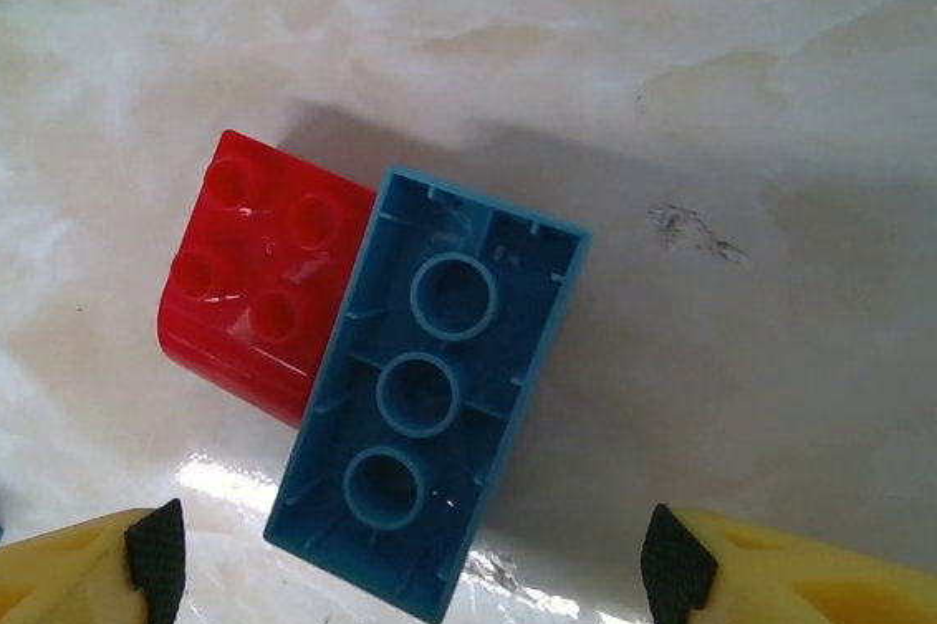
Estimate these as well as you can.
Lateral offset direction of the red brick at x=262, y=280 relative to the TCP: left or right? left
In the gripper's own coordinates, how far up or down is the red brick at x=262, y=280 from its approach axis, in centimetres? up: 2.7
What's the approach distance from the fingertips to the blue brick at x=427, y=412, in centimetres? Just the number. 1.7
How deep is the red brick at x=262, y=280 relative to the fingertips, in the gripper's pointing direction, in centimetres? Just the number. 3.0
